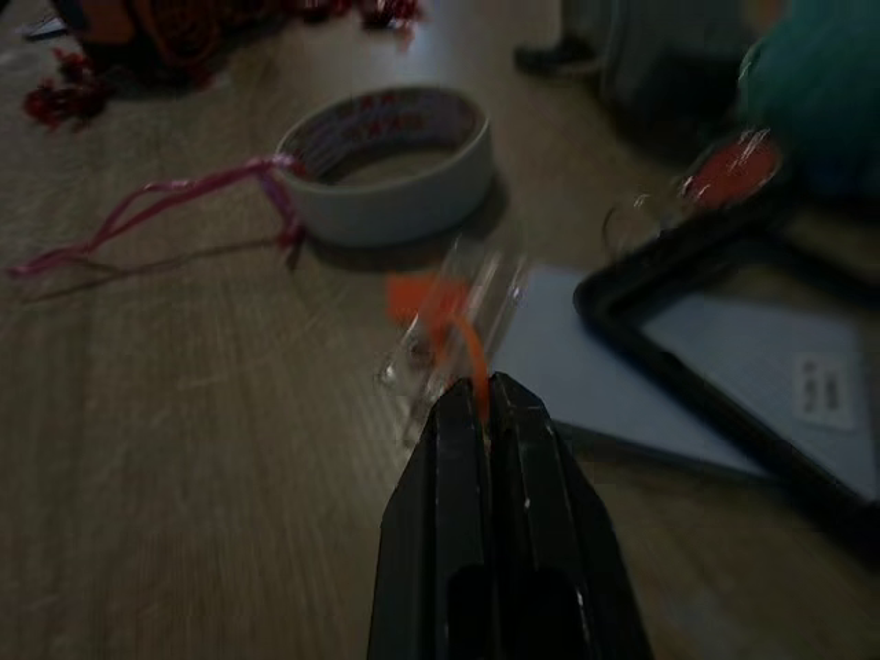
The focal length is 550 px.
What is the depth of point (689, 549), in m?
0.119
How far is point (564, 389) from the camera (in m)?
0.146
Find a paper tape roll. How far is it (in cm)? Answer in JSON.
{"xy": [395, 120], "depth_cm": 24.9}
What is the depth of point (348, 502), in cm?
13.8
